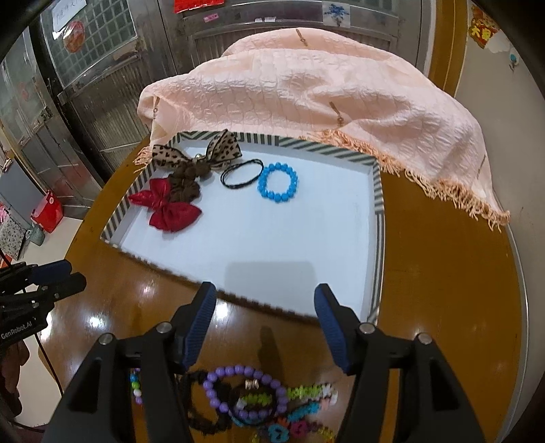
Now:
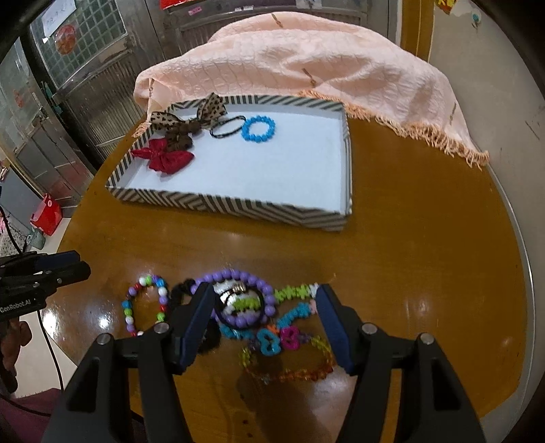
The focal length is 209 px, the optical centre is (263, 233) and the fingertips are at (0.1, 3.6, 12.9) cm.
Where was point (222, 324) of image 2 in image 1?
[234, 418]
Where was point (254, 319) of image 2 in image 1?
[266, 414]
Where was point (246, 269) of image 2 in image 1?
[261, 368]
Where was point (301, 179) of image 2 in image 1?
[325, 261]
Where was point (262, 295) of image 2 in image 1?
[275, 394]
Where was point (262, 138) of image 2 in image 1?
[282, 197]
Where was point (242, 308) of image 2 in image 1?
[254, 403]
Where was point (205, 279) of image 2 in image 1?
[217, 374]
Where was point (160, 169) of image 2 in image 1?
[162, 227]
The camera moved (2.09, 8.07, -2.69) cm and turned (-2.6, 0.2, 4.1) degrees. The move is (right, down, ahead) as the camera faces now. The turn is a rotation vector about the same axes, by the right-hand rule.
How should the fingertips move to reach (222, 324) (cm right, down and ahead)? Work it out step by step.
Match in image 1: (234, 418)
Lens distortion: too large to triangulate
Estimated depth: about 16.5 cm
Right of the camera: about -3.5 cm
Down from the camera: about 7.9 cm
From the fingertips = (right, down, depth) - fingertips = (-3.5, 7.9, 16.5) - (0.1, 3.6, 12.9) = (-3.6, 4.3, 3.6) cm
Is that point where the fingertips would close? no
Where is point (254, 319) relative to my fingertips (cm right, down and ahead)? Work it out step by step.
Match in image 1: (266, 414)
Lens distortion: too large to triangulate
Estimated depth: about 16.5 cm
Right of the camera: about -0.7 cm
Down from the camera: about 7.3 cm
From the fingertips = (right, down, depth) - fingertips = (-0.7, 7.3, 16.5) - (0.1, 3.6, 12.9) = (-0.8, 3.7, 3.6) cm
Is that point where the fingertips would close? no
